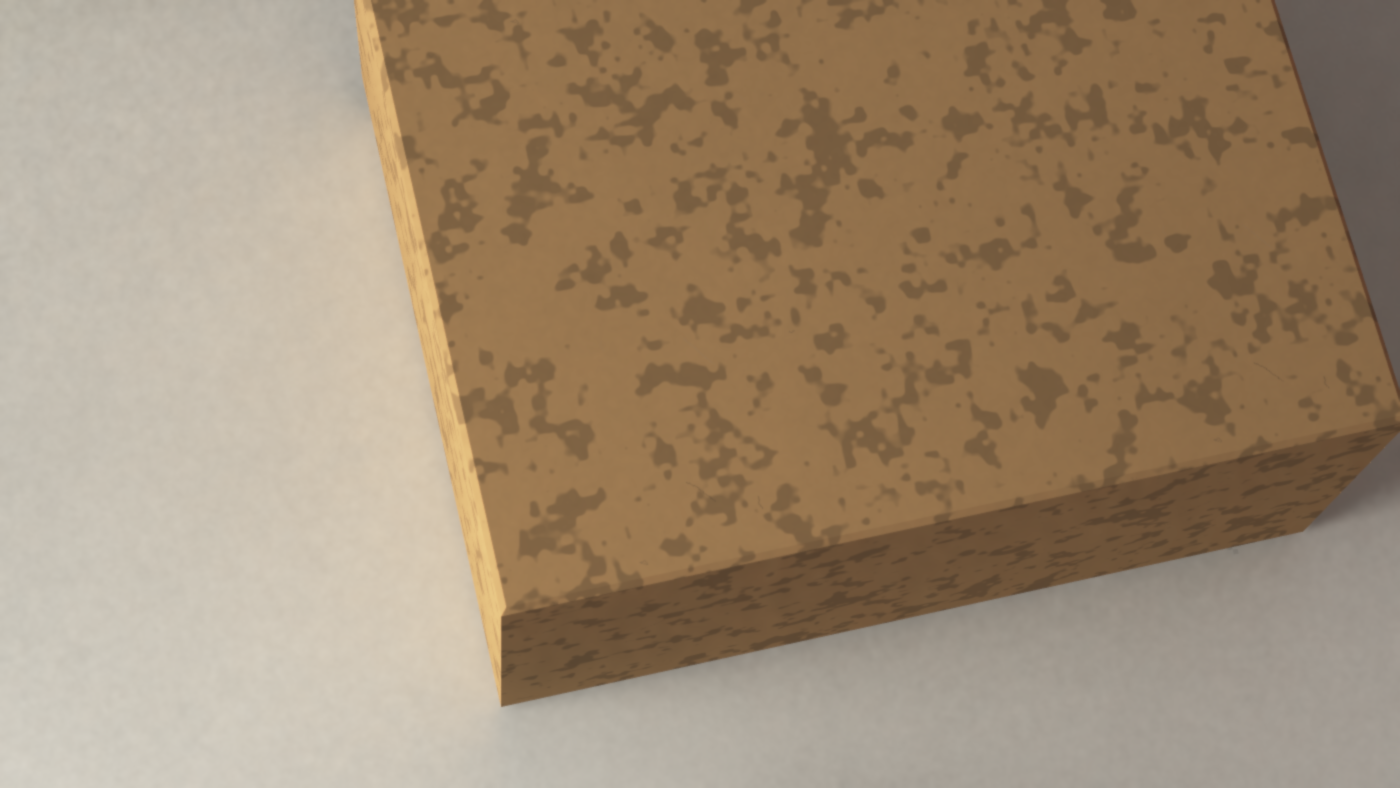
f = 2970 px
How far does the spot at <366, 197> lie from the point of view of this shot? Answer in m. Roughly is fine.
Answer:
about 0.43 meters
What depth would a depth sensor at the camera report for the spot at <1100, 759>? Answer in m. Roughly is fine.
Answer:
about 0.41 meters
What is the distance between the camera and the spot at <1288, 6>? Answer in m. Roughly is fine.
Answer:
about 0.45 meters
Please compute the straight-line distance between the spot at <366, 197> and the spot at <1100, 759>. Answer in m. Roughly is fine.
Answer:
about 0.13 meters
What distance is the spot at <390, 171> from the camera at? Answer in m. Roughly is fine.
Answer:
about 0.41 meters
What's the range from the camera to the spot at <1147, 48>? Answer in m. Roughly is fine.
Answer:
about 0.39 meters
